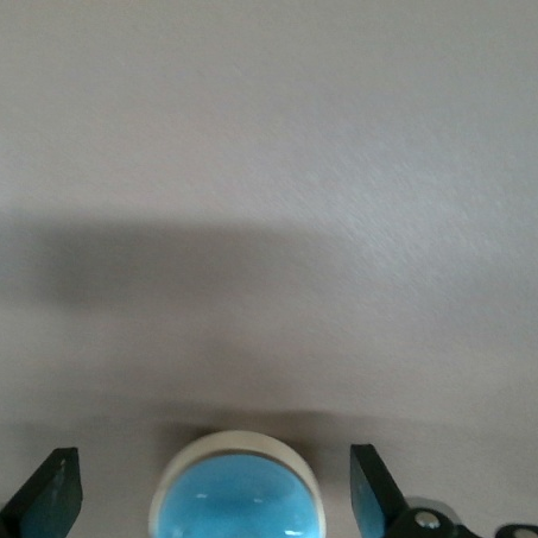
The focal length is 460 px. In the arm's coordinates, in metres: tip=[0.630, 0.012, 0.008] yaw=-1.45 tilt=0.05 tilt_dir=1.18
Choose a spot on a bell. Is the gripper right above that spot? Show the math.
Bell: pixel (232, 504)
Where the gripper would land: (214, 454)
Gap right in the image ≈ 0.007 m
Gap up in the image ≈ -0.006 m
Image right, in the arm's axes = (cos(yaw), sin(yaw)) = (cos(-1.45), sin(-1.45)) = (0.121, -0.993)
Image up, in the arm's axes = (-sin(yaw), cos(yaw)) = (0.993, 0.121)
Move = gap right × image right + gap up × image up = 0.007 × (0.121, -0.993) + (-0.006) × (0.993, 0.121) = (-0.005, -0.008) m
Target = tip + move = (0.630, 0.012) + (-0.005, -0.008) = (0.625, 0.004) m
Distance to move = √((-0.005)² + (-0.008)²) = 0.009 m
Lined up (within 0.02 m)? 0.009 < 0.02, so yes
